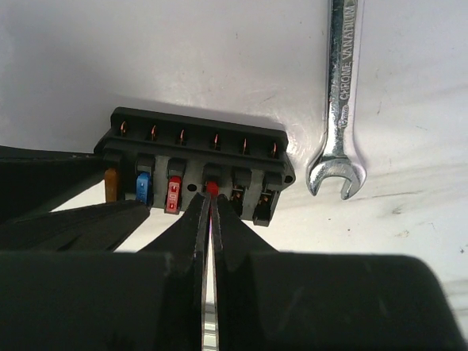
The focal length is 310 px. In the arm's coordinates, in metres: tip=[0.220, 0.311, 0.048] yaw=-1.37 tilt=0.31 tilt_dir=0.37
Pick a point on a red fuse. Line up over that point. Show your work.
Red fuse: pixel (172, 207)
Spot straight below the gripper: (206, 187)
Gap right in the picture ≈ -0.018 m
Gap up in the picture ≈ -0.012 m
Picture right, in the arm's axes = (cos(yaw), sin(yaw)) = (cos(-1.37), sin(-1.37)) = (0.199, -0.980)
Picture up, in the arm's axes = (-sin(yaw), cos(yaw)) = (0.980, 0.199)
Move = gap right × picture right + gap up × picture up = -0.018 × (0.199, -0.980) + (-0.012) × (0.980, 0.199) = (-0.015, 0.015) m
New position = tip + move = (0.220, 0.311) + (-0.015, 0.015) = (0.205, 0.326) m
Length of the move = √((-0.015)² + 0.015²) = 0.021 m
Lined up before moving (within 0.02 m)? 0.021 ≥ 0.02, so no
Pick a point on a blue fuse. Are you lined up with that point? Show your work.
Blue fuse: pixel (144, 178)
Spot straight below the gripper: (206, 187)
Gap right in the picture ≈ -0.030 m
Gap up in the picture ≈ 0.007 m
Picture right, in the arm's axes = (cos(yaw), sin(yaw)) = (cos(-1.37), sin(-1.37)) = (0.199, -0.980)
Picture up, in the arm's axes = (-sin(yaw), cos(yaw)) = (0.980, 0.199)
Move = gap right × picture right + gap up × picture up = -0.030 × (0.199, -0.980) + 0.007 × (0.980, 0.199) = (0.001, 0.031) m
New position = tip + move = (0.220, 0.311) + (0.001, 0.031) = (0.221, 0.342) m
Length of the move = √(0.001² + 0.031²) = 0.031 m
Lined up (within 0.02 m)? 0.031 ≥ 0.02, so no
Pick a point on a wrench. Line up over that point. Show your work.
Wrench: pixel (336, 160)
Spot straight below the gripper: (206, 187)
Gap right in the picture ≈ 0.072 m
Gap up in the picture ≈ 0.002 m
Picture right, in the arm's axes = (cos(yaw), sin(yaw)) = (cos(-1.37), sin(-1.37)) = (0.199, -0.980)
Picture up, in the arm's axes = (-sin(yaw), cos(yaw)) = (0.980, 0.199)
Move = gap right × picture right + gap up × picture up = 0.072 × (0.199, -0.980) + 0.002 × (0.980, 0.199) = (0.016, -0.070) m
New position = tip + move = (0.220, 0.311) + (0.016, -0.070) = (0.236, 0.241) m
Length of the move = √(0.016² + (-0.070)²) = 0.072 m
Lined up before moving (within 0.02 m)? 0.072 ≥ 0.02, so no
